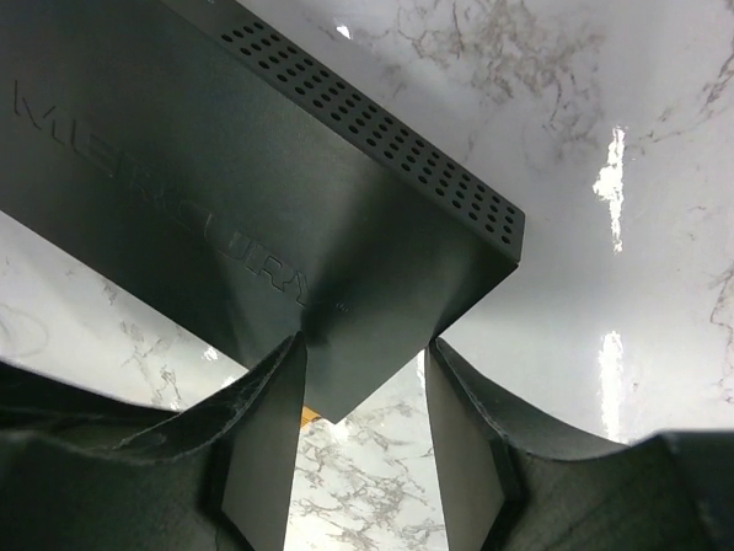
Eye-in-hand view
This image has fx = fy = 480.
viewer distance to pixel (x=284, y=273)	13.8 centimetres
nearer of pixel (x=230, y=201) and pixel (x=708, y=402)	Pixel (x=230, y=201)
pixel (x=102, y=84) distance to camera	12.1 centimetres
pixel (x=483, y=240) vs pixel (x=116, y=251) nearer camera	Pixel (x=483, y=240)
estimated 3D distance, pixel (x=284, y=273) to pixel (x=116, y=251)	6.1 centimetres
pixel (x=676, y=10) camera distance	9.7 centimetres
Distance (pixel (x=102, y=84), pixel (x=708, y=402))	19.9 centimetres
